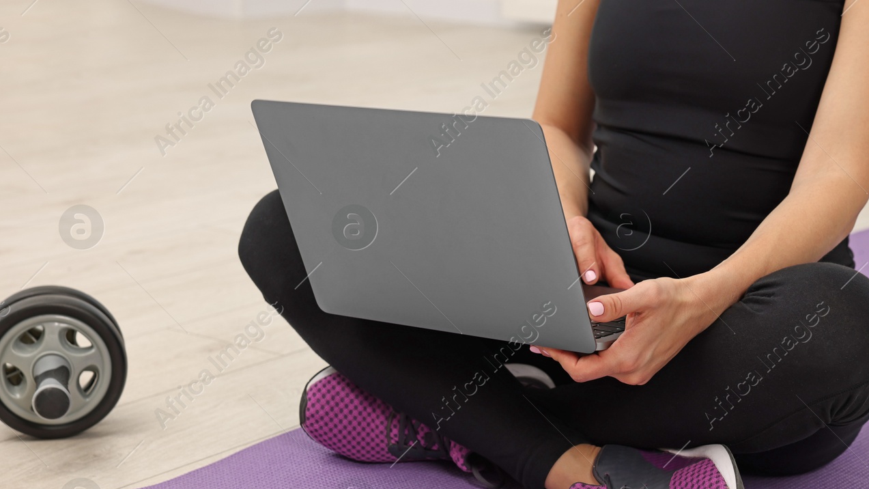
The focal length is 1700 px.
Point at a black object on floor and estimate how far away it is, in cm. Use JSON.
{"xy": [50, 362], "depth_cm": 181.4}
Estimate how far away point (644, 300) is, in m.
1.477
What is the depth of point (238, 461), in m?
1.819
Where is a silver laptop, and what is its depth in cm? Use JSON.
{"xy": [433, 220], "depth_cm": 149.1}
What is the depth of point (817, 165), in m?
1.628
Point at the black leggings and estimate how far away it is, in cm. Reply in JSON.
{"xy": [697, 399], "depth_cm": 163.4}
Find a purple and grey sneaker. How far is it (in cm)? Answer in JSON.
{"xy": [379, 428], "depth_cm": 179.9}
